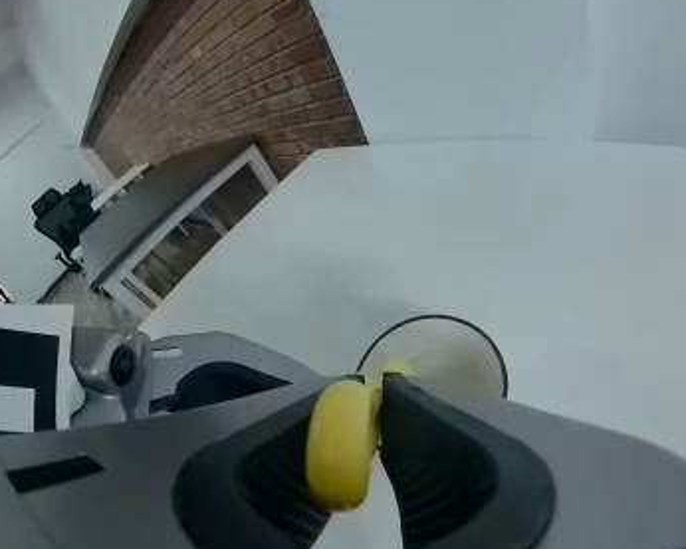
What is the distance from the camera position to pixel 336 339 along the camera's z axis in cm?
29.8

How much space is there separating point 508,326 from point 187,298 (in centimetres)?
44.8

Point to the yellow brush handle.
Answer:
[343,446]

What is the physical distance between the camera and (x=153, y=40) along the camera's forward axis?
36.69 inches

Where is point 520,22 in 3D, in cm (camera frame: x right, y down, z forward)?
(20.8, -29.5, 24.4)

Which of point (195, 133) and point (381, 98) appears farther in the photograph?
point (195, 133)

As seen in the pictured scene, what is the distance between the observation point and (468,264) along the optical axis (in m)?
0.28

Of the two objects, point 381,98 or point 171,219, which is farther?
point 171,219

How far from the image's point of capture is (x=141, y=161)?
2327 mm

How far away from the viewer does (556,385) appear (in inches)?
7.20

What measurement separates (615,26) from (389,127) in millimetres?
387

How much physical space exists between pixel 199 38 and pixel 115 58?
79.4cm

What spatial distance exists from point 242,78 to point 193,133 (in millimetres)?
668

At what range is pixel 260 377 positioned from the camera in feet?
0.53

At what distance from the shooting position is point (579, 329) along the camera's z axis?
195mm

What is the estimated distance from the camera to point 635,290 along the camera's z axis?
7.21 inches

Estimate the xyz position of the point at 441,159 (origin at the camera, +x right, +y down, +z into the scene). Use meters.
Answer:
(0.149, -0.174, 0.420)

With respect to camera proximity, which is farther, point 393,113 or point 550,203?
point 393,113
